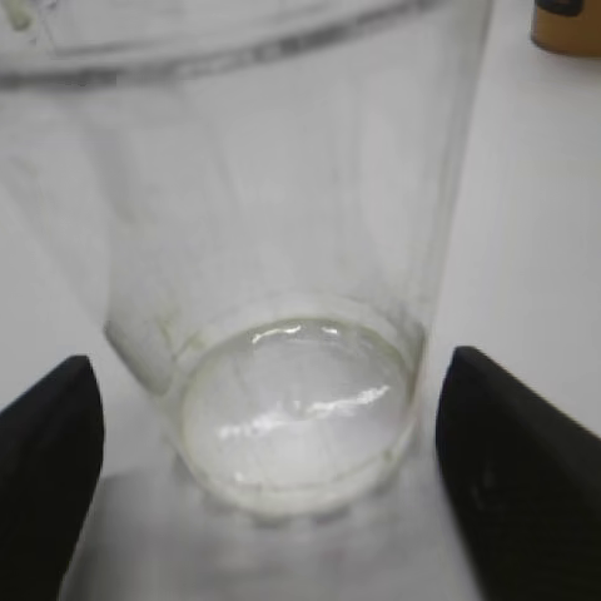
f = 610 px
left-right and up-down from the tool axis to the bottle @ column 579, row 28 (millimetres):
right by 117, up by 62
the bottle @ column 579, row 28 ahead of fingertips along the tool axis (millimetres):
146
